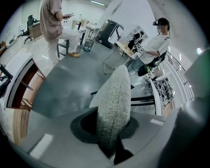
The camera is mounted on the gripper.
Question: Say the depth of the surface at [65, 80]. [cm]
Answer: about 69.4 cm

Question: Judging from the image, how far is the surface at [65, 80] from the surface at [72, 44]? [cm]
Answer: about 67.9 cm

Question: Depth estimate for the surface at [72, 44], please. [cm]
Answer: about 68.8 cm

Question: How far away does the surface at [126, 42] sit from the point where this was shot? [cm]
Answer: about 228.7 cm

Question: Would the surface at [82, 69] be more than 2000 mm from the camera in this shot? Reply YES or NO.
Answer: NO

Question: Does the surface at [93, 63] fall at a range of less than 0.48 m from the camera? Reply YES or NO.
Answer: NO

